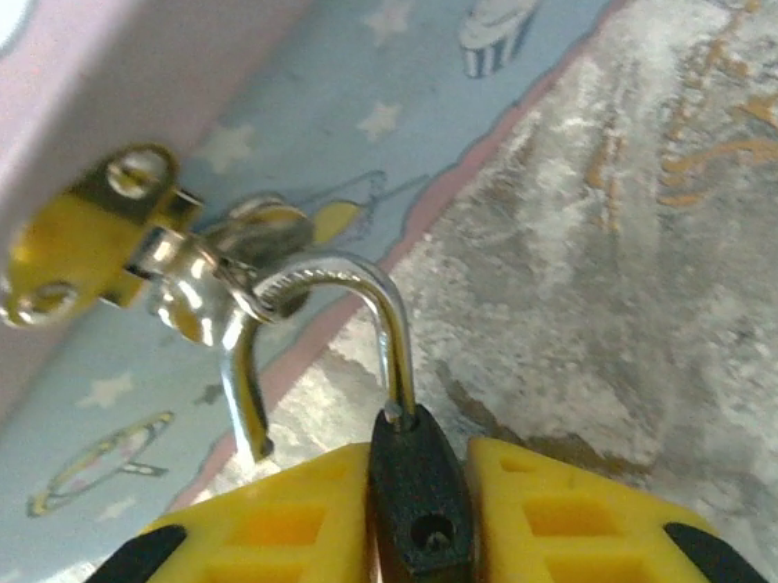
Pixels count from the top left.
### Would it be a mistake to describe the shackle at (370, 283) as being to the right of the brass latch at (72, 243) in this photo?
no

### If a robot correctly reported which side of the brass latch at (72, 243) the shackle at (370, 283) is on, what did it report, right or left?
right

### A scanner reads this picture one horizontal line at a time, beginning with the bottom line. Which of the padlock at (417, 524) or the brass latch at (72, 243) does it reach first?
the padlock

